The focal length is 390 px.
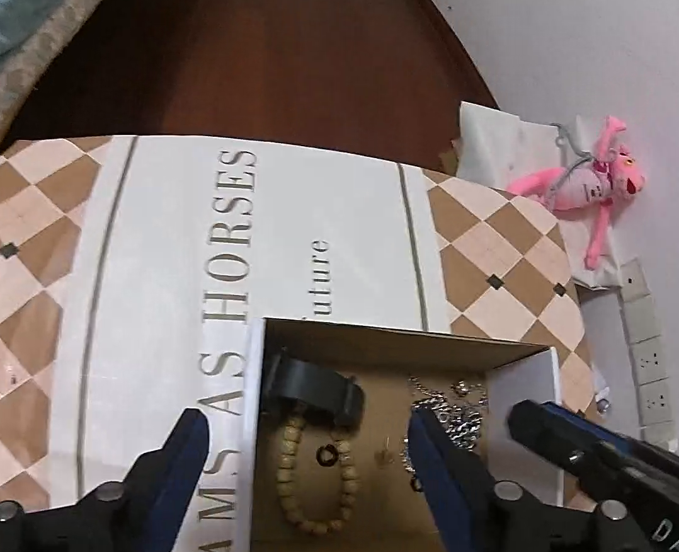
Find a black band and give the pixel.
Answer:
(313, 389)

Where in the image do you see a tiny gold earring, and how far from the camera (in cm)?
(385, 455), 22.1 cm

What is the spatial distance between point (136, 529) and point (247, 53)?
1227 millimetres

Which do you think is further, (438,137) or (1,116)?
(438,137)

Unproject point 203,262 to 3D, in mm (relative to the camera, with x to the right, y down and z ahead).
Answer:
(-88, -10, 242)

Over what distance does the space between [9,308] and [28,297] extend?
0.056ft

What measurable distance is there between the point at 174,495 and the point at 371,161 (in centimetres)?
29.4

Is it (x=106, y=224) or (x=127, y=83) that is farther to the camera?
(x=127, y=83)

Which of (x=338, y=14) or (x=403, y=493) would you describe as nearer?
(x=403, y=493)

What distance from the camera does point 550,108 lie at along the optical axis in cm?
87.6

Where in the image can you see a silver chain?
(461, 414)

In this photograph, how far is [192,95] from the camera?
887mm

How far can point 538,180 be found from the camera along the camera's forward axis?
0.743 metres

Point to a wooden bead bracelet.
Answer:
(316, 483)

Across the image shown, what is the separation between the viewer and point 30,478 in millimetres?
151

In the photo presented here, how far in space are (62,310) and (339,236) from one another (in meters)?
0.198

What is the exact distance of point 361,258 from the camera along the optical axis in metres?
0.276

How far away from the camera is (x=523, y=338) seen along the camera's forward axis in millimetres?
291

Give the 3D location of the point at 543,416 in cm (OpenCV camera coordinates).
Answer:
(8.5, 5.4, 13.5)

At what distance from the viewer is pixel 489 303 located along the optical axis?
0.964 feet

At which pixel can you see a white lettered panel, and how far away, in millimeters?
[177, 275], 233 millimeters

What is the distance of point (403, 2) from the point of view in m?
1.489
